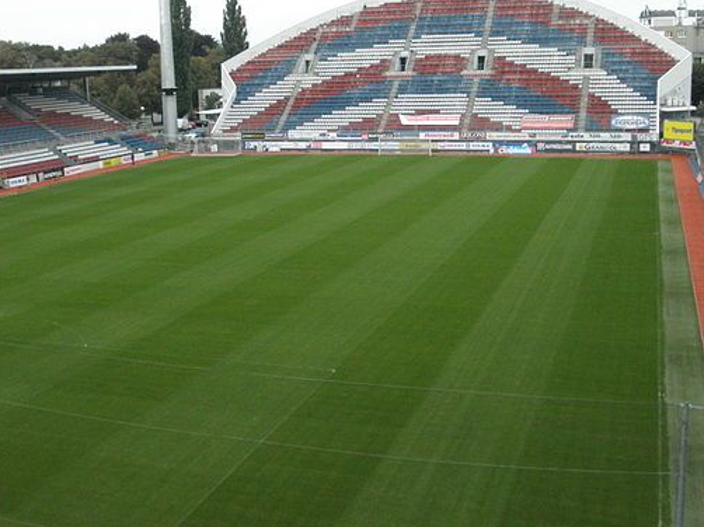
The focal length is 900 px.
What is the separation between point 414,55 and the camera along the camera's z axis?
236 feet

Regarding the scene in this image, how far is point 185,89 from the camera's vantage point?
247 ft

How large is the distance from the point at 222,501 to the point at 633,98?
5493 centimetres

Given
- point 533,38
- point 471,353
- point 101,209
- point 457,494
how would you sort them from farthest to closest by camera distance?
point 533,38 > point 101,209 > point 471,353 > point 457,494

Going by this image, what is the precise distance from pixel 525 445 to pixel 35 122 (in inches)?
1917

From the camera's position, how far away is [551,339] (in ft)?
65.7

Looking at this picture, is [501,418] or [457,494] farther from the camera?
[501,418]

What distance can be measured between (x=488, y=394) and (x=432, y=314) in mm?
5014

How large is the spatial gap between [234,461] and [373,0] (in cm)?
6950

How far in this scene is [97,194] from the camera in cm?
4329

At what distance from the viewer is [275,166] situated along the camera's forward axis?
174 ft

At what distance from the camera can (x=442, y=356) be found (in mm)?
19086

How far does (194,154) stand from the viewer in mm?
60782

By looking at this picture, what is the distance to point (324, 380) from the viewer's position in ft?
58.9

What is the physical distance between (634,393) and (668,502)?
13.2 ft

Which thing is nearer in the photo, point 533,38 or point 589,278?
point 589,278

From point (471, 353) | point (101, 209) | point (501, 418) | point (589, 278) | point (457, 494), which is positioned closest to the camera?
point (457, 494)

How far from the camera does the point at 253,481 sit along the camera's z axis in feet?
46.4

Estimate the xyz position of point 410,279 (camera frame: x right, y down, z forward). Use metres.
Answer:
(1.63, 0.45, 25.31)

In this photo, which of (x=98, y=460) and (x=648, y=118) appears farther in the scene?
(x=648, y=118)

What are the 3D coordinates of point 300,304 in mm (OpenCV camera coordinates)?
(-1305, 1050, 23050)

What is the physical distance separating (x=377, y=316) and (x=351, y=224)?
11.8 meters

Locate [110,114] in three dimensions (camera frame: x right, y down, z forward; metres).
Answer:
(-17.27, -10.67, 64.07)
